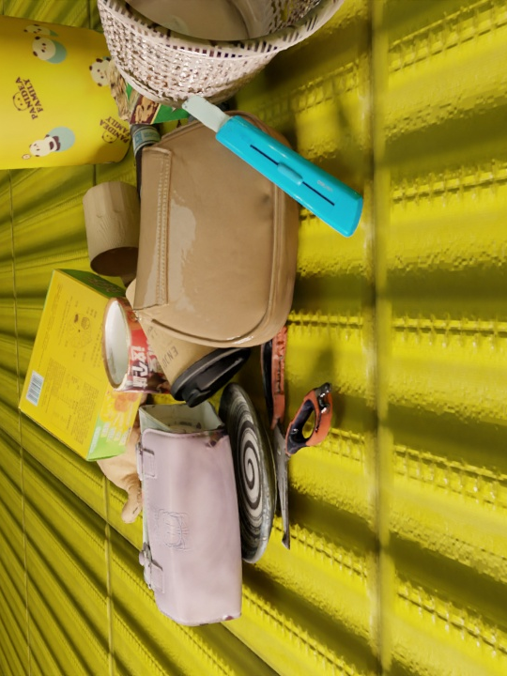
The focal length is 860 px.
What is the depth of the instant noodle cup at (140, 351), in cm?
98.4
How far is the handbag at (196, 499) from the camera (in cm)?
88.9
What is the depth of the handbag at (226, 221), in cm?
77.9
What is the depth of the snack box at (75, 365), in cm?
112.6
